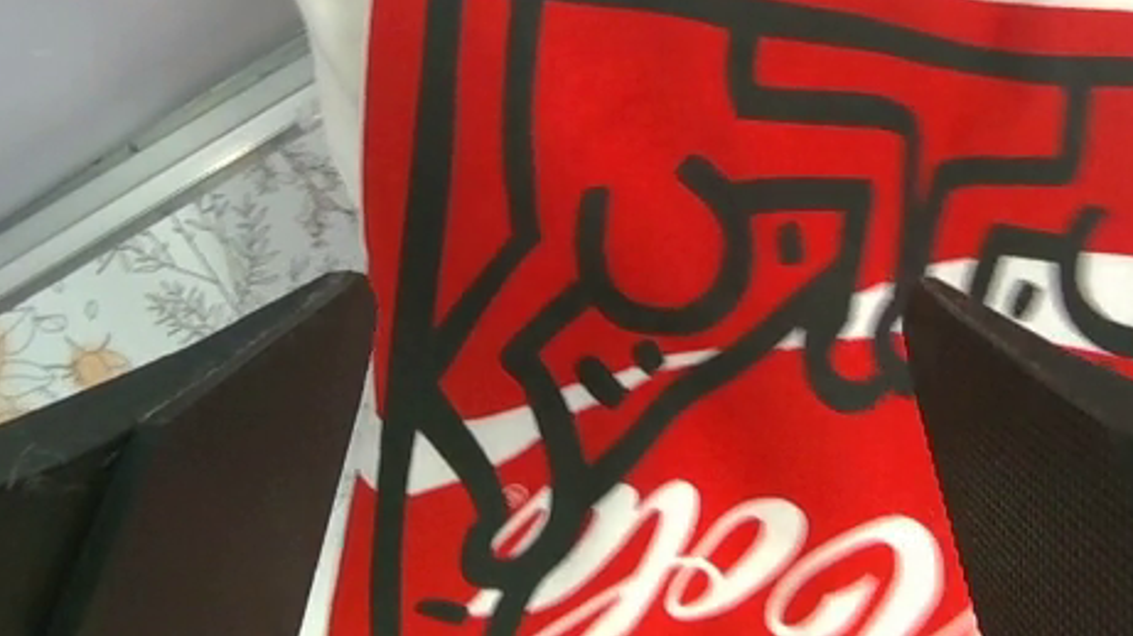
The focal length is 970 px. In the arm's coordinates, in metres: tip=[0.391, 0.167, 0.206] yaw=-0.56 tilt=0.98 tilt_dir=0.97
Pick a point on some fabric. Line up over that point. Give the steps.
Fabric: pixel (711, 82)
Going straight down, the gripper lands at: (618, 295)
Error right in the image ≈ 0.019 m
Error up in the image ≈ 0.045 m
Image right, in the arm's axes = (cos(yaw), sin(yaw)) = (cos(-0.56), sin(-0.56)) = (0.847, -0.531)
Image up, in the arm's axes = (-sin(yaw), cos(yaw)) = (0.531, 0.847)
Move = error right × image right + error up × image up = 0.019 × (0.847, -0.531) + 0.045 × (0.531, 0.847) = (0.040, 0.028) m
New position = tip + move = (0.391, 0.167) + (0.040, 0.028) = (0.431, 0.195) m
Length of the move = √(0.040² + 0.028²) = 0.049 m
Already lined up (within 0.02 m)? 0.049 ≥ 0.02, so no
